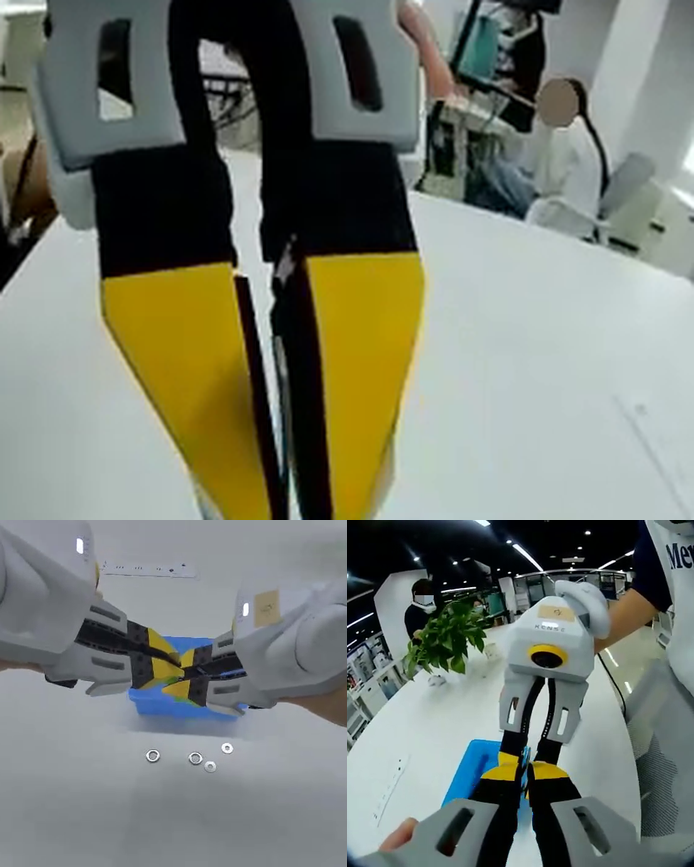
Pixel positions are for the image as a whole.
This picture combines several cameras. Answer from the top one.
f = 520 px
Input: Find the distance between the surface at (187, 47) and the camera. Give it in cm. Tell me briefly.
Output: The range from the camera to the surface at (187, 47) is 9.7 centimeters.
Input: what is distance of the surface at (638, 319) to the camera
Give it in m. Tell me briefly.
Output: The range from the camera to the surface at (638, 319) is 0.683 meters.
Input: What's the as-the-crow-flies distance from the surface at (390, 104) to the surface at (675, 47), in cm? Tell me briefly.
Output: Between the surface at (390, 104) and the surface at (675, 47), the distance is 451.0 centimeters.
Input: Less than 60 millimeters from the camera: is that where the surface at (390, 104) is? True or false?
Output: false
